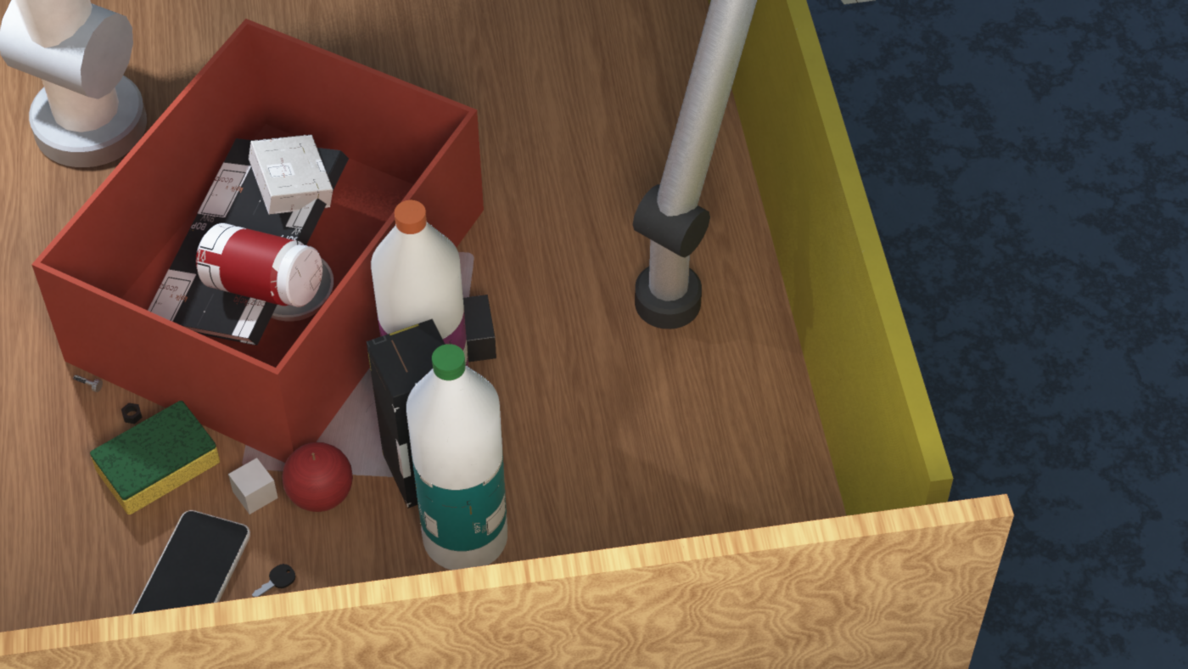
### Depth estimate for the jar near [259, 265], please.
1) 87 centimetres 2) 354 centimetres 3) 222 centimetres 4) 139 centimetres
3)

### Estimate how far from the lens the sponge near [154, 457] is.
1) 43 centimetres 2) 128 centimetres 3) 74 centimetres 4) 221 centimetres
4)

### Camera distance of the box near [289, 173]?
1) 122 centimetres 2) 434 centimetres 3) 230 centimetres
3)

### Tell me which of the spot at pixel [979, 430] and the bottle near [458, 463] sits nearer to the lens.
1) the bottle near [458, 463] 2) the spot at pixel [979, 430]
1)

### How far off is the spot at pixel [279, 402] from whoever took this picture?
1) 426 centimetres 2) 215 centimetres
2)

